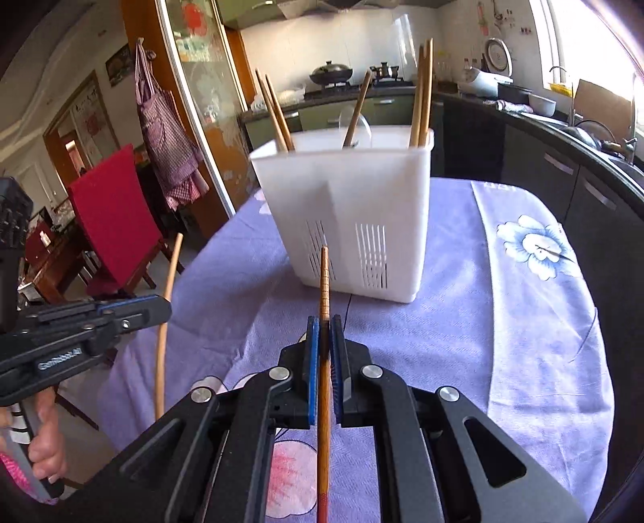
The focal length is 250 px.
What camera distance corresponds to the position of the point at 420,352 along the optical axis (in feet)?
0.652

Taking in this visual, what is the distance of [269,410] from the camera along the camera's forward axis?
2.48 inches

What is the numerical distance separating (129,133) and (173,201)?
1.831 meters

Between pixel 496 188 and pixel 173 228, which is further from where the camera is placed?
pixel 173 228

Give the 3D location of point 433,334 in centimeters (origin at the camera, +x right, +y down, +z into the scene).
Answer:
(10.6, 6.5, 20.8)

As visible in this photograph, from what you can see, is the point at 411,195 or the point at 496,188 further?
the point at 496,188

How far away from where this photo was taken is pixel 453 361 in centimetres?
18.3

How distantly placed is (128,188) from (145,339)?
41.74 inches

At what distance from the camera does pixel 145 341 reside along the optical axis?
0.269 m

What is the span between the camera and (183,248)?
6.162 ft

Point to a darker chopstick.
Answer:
(324,282)

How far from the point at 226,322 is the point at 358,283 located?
0.517 ft

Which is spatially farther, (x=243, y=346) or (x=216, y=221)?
(x=216, y=221)

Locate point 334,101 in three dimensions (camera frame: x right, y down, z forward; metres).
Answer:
(0.091, -1.046, 1.329)

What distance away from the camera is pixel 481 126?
31.45 inches

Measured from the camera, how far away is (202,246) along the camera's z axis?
5.985ft

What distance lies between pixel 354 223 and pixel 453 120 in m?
1.343

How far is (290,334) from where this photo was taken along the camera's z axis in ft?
0.802
